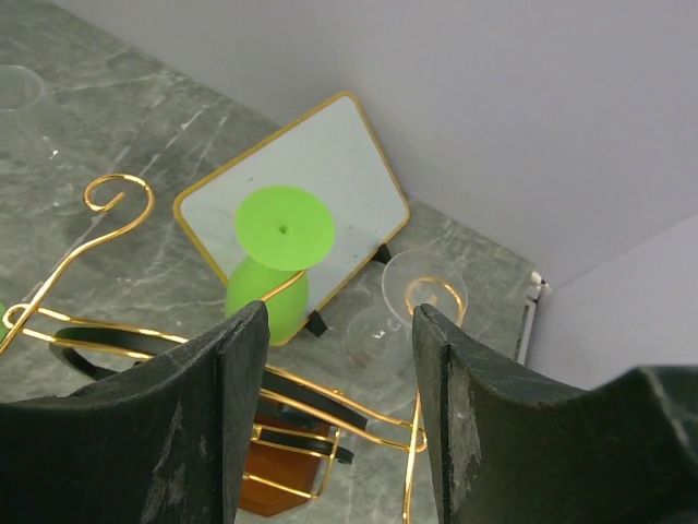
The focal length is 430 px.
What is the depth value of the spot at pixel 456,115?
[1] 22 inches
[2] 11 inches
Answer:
[1] 22 inches
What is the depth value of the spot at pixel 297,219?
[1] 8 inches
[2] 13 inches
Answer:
[2] 13 inches
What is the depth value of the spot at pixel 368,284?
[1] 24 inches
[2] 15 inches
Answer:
[1] 24 inches
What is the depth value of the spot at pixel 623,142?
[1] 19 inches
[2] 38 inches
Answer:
[1] 19 inches
